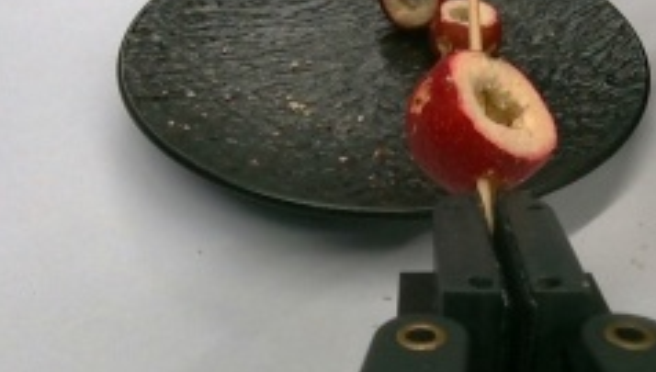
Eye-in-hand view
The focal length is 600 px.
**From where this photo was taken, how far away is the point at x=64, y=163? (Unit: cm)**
roughly 23.3 centimetres

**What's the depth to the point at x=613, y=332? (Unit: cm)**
roughly 6.5 centimetres

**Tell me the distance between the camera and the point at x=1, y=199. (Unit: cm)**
roughly 22.1 centimetres

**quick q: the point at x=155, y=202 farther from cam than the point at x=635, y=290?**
yes

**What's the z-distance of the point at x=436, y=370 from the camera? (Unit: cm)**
roughly 6.3 centimetres

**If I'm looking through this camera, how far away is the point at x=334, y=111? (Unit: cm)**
roughly 23.2 centimetres

